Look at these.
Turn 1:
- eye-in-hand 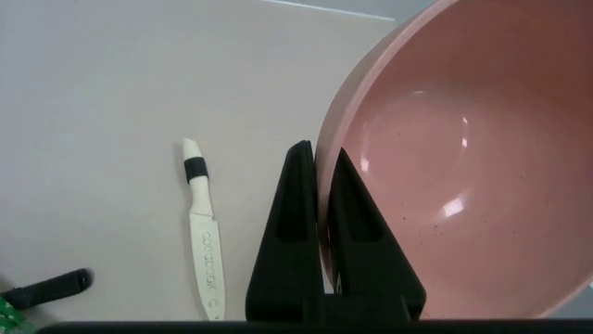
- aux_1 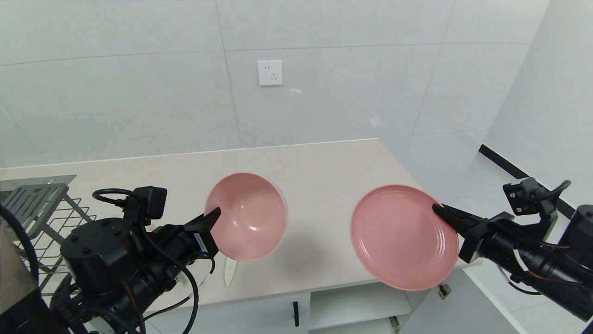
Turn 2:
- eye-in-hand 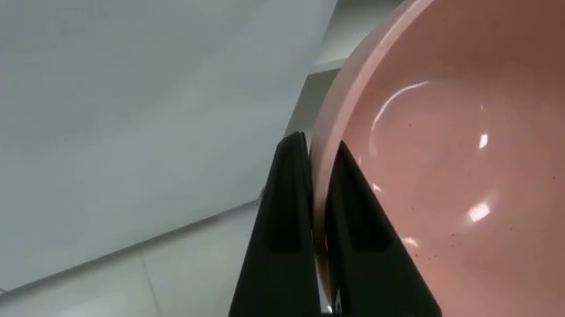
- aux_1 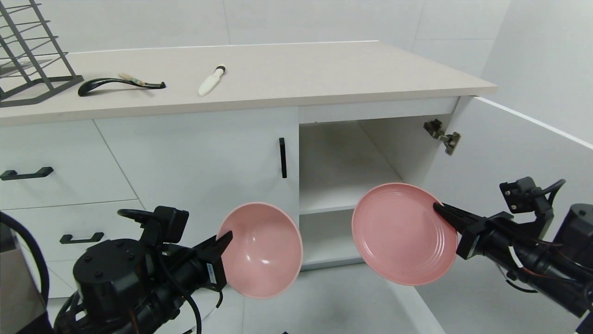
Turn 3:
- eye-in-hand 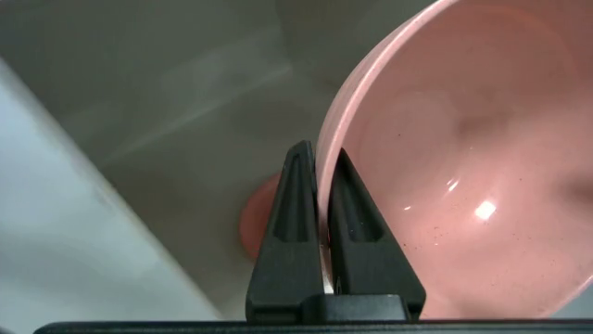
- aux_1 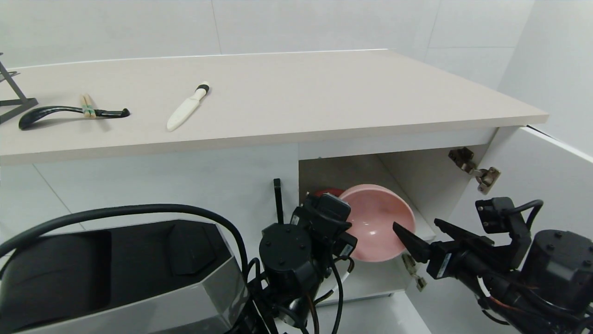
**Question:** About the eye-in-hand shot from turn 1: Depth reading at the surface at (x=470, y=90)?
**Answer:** 146 mm.

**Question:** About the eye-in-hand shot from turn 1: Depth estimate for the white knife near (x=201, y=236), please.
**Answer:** 288 mm.

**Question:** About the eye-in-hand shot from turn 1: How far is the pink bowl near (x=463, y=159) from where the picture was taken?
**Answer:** 157 mm.

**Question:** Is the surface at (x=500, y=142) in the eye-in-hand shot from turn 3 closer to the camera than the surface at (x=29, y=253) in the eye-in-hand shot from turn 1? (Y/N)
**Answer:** Y.

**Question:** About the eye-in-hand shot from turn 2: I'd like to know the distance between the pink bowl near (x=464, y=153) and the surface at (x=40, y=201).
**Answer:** 366 mm.

